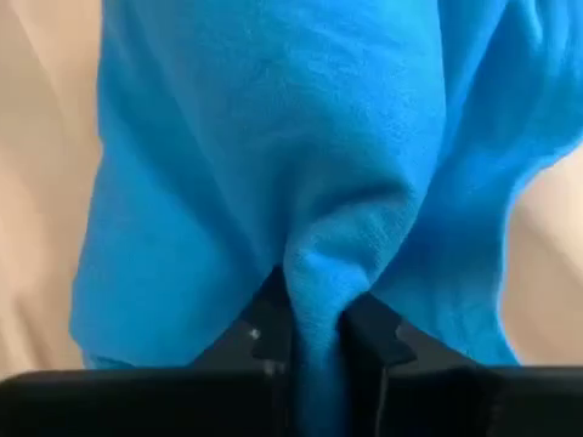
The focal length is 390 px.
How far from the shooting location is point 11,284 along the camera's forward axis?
13.5 cm

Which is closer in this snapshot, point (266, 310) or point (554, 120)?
point (266, 310)

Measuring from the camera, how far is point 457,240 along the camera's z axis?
124 mm

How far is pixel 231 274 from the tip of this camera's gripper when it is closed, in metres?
0.024

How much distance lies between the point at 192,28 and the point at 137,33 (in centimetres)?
2.7

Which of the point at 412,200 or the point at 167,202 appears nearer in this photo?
the point at 412,200

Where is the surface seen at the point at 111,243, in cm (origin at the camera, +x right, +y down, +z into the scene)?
(-5.5, 0.8, 11.8)

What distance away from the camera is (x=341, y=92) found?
8.6 cm

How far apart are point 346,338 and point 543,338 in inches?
3.16

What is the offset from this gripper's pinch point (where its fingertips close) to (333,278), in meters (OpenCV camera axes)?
(0.002, -0.006, -0.026)

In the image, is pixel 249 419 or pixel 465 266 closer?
pixel 249 419

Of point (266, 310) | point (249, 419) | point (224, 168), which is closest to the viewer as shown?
point (249, 419)

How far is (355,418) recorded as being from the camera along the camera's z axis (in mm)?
74

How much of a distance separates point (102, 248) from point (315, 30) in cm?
8.7

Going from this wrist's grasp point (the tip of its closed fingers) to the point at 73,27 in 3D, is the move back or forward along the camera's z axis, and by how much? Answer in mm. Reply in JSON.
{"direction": "forward", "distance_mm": 44}

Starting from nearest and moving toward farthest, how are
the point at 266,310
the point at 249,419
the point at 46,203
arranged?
1. the point at 249,419
2. the point at 266,310
3. the point at 46,203

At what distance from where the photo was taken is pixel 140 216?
11.6 cm

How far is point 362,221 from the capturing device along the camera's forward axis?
0.088m

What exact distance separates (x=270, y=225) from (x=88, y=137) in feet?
0.287

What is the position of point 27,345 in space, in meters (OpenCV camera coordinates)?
(-0.091, 0.044, 0.131)

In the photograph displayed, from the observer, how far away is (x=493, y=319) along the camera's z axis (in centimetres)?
12.0

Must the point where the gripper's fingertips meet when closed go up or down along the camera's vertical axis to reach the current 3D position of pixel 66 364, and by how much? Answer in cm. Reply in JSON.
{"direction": "down", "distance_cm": 3.1}

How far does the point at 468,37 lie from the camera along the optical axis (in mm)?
109

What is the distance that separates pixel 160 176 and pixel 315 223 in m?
0.052

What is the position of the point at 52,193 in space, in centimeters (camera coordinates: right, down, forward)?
(-8.8, -0.9, 14.0)

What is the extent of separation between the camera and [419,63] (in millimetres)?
93

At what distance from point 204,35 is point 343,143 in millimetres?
41
